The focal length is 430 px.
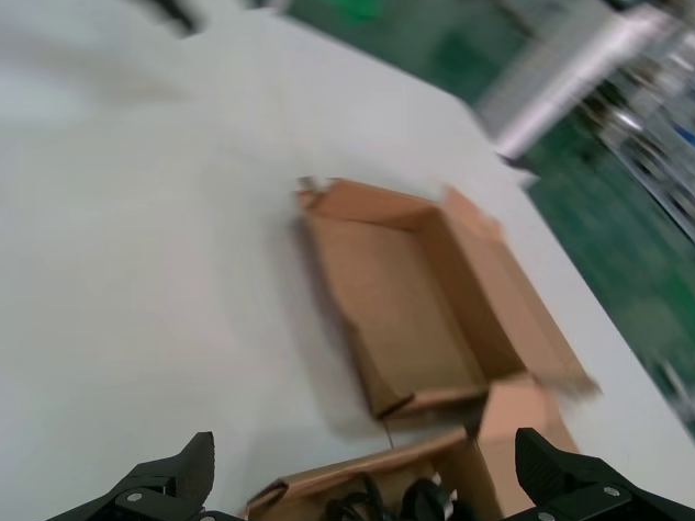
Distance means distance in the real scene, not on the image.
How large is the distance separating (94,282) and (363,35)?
3418 millimetres

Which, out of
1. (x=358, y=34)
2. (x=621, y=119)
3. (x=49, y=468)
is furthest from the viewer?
(x=358, y=34)

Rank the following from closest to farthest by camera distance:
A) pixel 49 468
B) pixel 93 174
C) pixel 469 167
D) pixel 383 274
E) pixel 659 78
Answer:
pixel 49 468 → pixel 93 174 → pixel 383 274 → pixel 469 167 → pixel 659 78

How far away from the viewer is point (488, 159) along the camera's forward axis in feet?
2.981

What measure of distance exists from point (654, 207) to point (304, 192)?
483.0cm

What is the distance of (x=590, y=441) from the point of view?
49.8 cm

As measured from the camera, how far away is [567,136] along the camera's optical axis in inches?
153.81

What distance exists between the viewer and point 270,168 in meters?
0.505

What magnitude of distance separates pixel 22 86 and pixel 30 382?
0.921ft

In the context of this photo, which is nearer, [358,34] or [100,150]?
[100,150]

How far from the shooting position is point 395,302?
0.472m

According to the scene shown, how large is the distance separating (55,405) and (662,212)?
5.127m

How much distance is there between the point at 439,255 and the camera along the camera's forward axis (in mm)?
541

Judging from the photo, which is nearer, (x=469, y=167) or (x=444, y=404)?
(x=444, y=404)

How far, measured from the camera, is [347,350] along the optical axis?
401 mm

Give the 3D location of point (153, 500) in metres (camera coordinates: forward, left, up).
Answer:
(0.093, 0.042, -0.053)

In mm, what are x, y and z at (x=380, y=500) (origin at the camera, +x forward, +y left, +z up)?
(277, -21, -156)

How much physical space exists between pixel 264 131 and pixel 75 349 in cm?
35.4

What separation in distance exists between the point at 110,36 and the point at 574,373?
70.6cm

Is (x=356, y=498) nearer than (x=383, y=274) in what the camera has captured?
Yes

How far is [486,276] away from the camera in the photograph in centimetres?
53.4

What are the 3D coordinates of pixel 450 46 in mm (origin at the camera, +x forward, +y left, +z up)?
(3942, -950, 1972)

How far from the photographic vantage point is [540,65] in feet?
6.508
